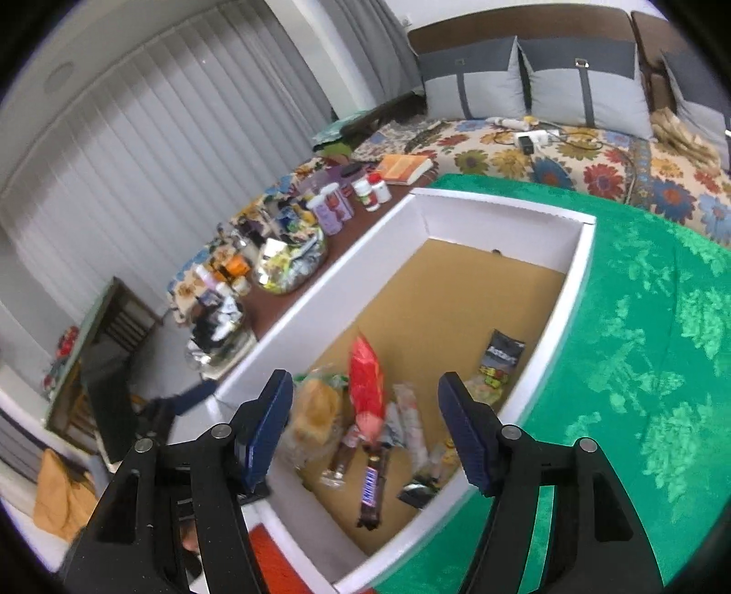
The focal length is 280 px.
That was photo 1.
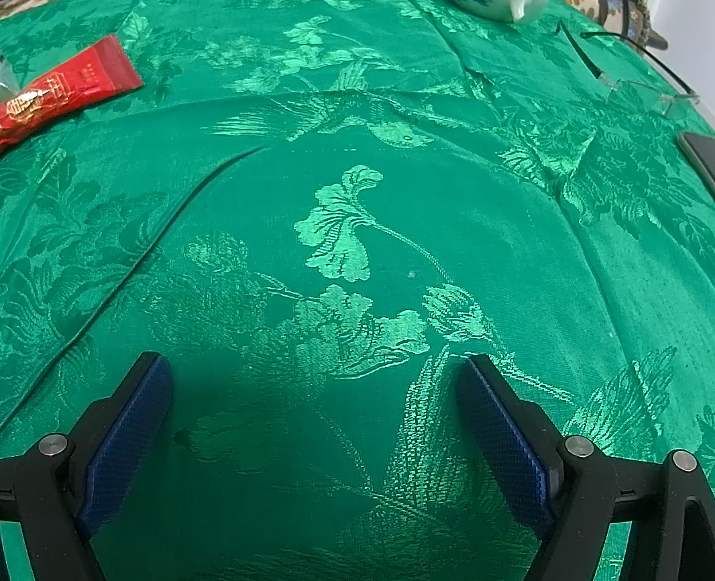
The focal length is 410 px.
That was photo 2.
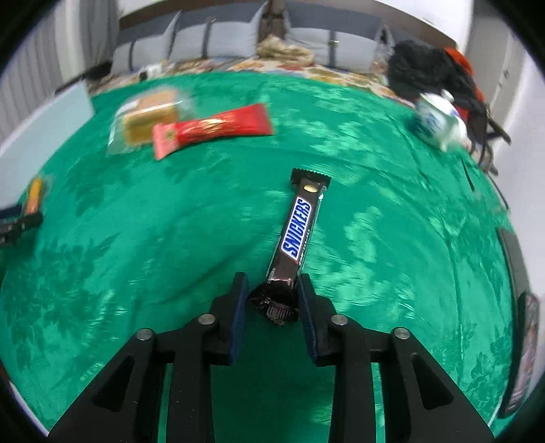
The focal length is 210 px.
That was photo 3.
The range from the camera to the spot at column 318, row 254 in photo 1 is 74.1 cm.
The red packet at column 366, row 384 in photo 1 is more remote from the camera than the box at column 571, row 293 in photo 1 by 8.8 cm.
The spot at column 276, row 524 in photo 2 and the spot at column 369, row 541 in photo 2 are 2.5 cm apart.
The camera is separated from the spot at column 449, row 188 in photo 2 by 16.5 cm.
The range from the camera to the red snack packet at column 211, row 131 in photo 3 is 20.5 cm.
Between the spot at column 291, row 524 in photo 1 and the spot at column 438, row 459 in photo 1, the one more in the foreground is the spot at column 291, row 524 in photo 1.
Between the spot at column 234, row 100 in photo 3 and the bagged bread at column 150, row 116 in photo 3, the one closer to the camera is the bagged bread at column 150, row 116 in photo 3.
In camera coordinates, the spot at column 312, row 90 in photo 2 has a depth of 19.7 cm.
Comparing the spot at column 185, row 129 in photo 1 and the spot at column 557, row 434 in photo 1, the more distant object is the spot at column 185, row 129 in photo 1.
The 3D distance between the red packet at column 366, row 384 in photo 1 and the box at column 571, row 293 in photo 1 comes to 23.8 cm.
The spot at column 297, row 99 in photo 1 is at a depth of 238.4 cm.
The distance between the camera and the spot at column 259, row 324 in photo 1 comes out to 72.1 cm.
